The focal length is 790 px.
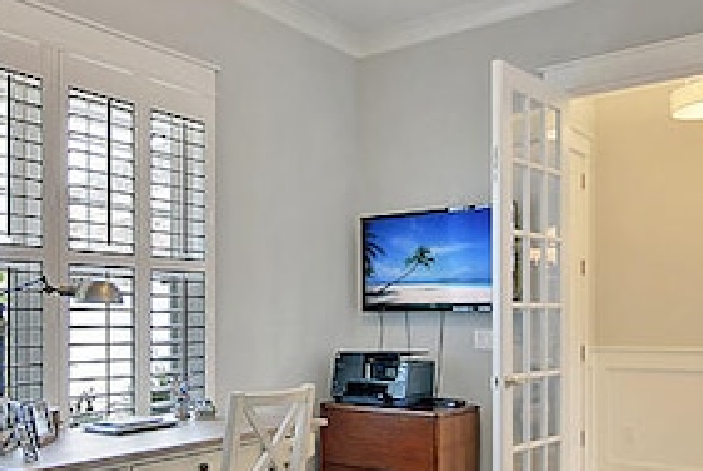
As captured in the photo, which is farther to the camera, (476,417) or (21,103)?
(476,417)

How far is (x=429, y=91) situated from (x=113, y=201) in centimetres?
213

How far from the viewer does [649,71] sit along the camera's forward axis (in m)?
4.05

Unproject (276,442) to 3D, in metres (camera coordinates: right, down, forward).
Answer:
(-0.26, 0.71, 2.63)

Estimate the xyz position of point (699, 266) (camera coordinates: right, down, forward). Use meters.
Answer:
(2.33, 0.24, 5.67)

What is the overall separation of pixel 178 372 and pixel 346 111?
6.71 feet

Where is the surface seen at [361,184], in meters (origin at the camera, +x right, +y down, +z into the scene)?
(0.04, -0.30, 4.94)

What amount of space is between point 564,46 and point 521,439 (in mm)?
2013

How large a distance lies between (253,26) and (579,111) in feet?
8.74

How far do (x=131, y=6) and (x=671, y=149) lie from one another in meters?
4.00

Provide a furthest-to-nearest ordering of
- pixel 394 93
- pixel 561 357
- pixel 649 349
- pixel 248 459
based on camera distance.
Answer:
pixel 649 349
pixel 394 93
pixel 561 357
pixel 248 459

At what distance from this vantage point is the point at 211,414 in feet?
10.9

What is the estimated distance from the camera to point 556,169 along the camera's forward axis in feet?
13.6

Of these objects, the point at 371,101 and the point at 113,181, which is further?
the point at 371,101

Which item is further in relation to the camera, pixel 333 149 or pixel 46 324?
pixel 333 149

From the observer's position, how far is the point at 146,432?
2.78 metres

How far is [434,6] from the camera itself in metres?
4.57

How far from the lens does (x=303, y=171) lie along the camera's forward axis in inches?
177

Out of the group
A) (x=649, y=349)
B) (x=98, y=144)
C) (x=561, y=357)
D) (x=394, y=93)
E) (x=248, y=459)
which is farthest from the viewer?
(x=649, y=349)

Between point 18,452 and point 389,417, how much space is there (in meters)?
2.14

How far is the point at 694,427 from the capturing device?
18.3 feet

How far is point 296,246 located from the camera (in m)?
4.38

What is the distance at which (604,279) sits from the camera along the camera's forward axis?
19.7 feet
